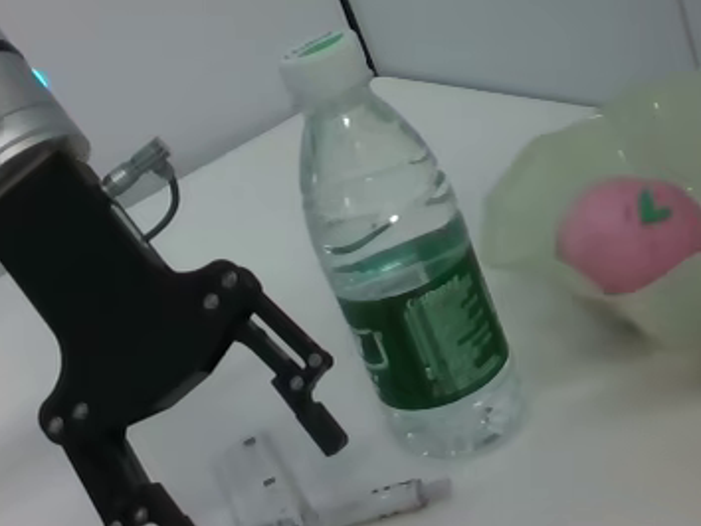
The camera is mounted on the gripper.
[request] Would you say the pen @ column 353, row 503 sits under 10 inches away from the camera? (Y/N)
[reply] N.
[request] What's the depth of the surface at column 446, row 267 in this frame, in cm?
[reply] Approximately 46.1 centimeters.
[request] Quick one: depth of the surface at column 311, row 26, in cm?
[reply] 100.7 centimeters.
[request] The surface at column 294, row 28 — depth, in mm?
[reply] About 1000 millimeters from the camera.
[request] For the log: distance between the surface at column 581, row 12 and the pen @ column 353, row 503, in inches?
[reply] 15.3 inches or so.
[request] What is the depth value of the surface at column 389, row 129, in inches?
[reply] I'd estimate 17.8 inches.
